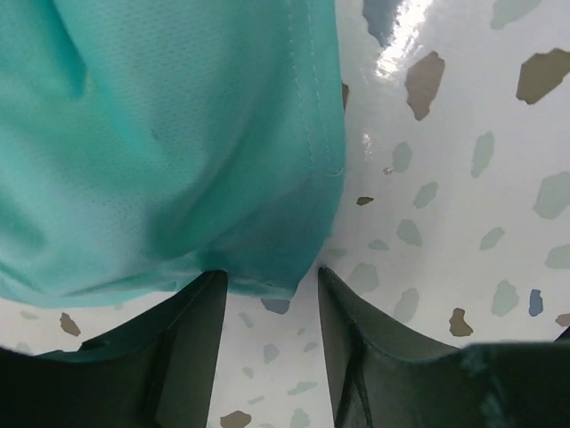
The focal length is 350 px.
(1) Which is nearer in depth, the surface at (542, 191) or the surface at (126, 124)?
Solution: the surface at (126, 124)
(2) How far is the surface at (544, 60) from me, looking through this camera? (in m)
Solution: 0.110 m
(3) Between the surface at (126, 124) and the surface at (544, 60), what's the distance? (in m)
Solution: 0.134 m
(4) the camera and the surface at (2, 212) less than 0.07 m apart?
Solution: no
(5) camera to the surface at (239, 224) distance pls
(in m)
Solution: 0.136 m
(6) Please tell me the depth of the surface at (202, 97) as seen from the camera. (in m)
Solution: 0.102 m
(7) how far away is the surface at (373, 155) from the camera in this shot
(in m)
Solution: 0.126 m
